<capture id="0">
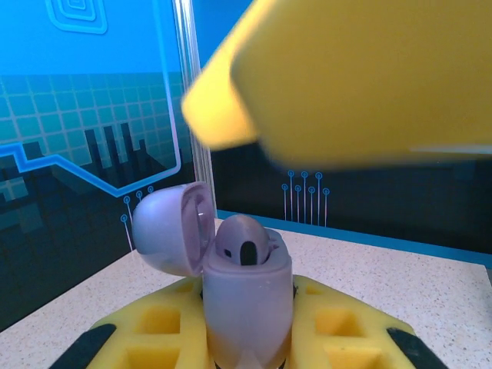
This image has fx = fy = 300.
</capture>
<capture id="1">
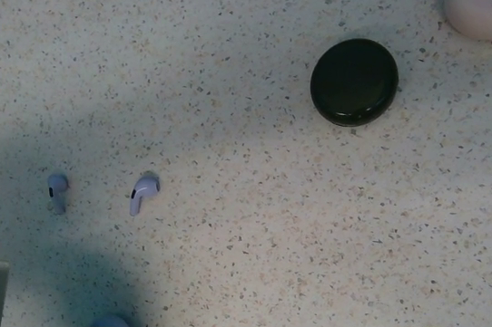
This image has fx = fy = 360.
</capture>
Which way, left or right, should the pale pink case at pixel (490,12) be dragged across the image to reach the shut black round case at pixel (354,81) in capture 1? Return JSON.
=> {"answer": "left"}
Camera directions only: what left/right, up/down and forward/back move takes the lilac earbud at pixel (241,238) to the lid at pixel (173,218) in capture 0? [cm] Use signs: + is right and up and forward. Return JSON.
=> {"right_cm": -1.4, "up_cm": 0.4, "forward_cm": -0.1}
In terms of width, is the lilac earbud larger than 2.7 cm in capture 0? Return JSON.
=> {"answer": false}
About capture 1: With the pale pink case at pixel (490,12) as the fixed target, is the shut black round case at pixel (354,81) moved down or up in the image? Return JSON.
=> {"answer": "up"}
